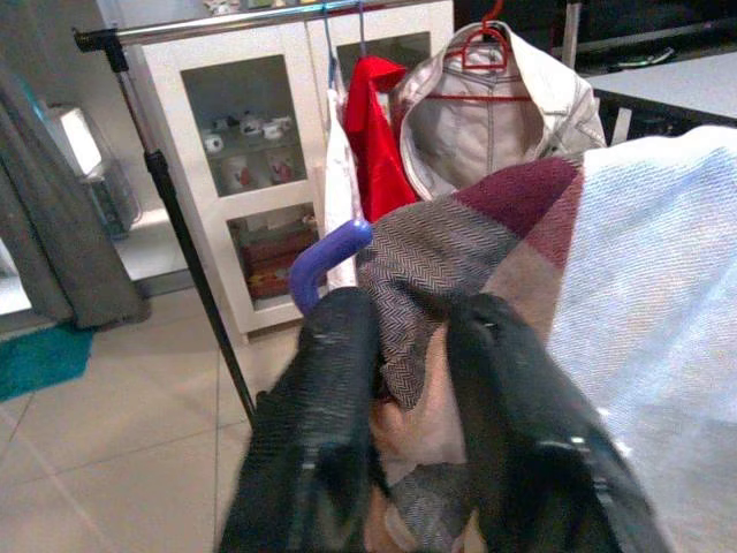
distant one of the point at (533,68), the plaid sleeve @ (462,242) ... point at (533,68)
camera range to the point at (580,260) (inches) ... 4
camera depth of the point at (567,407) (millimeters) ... 64
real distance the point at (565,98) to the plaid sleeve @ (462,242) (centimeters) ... 67
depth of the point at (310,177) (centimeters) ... 113
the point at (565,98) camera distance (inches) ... 26
